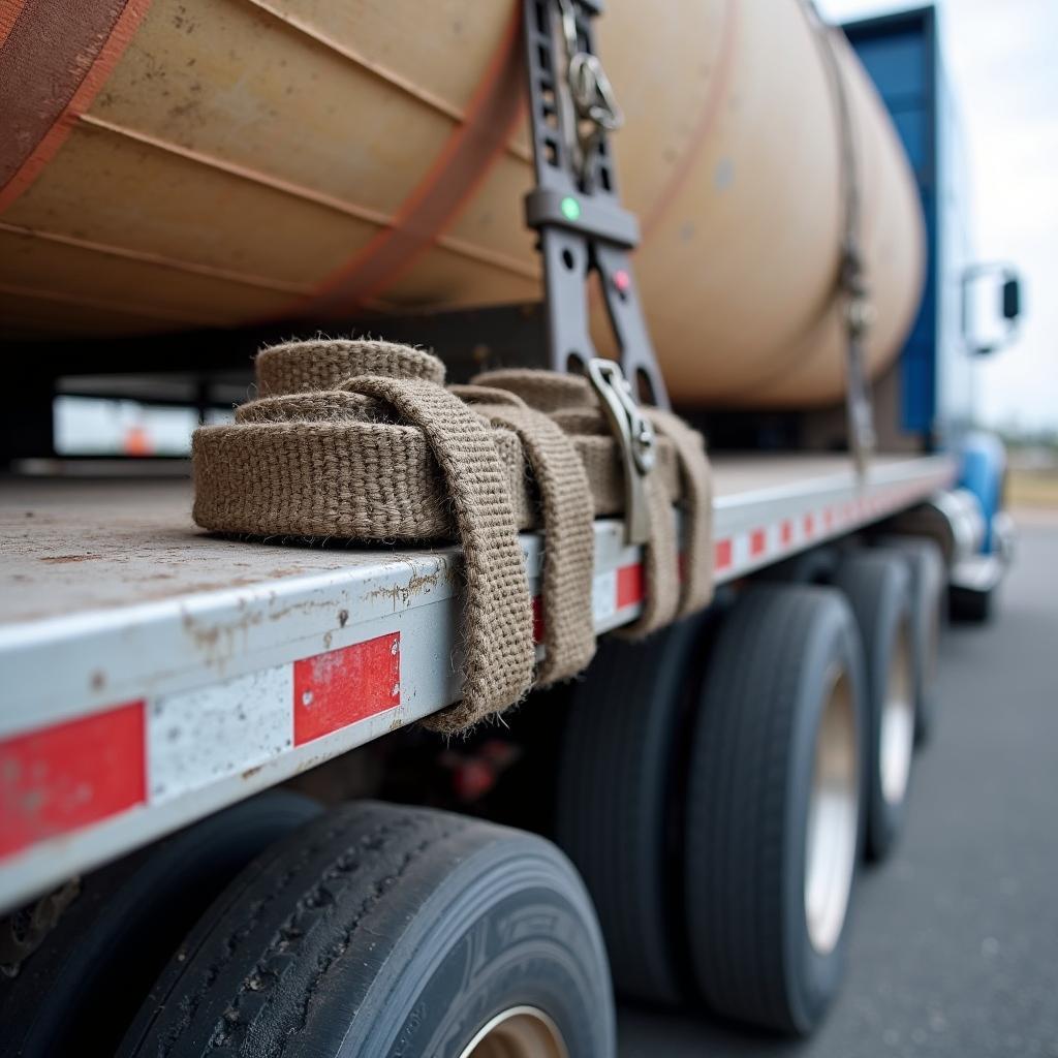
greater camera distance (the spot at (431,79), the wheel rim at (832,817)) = wheel rim at (832,817)
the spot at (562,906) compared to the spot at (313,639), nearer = spot at (313,639)
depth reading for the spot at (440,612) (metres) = 1.59
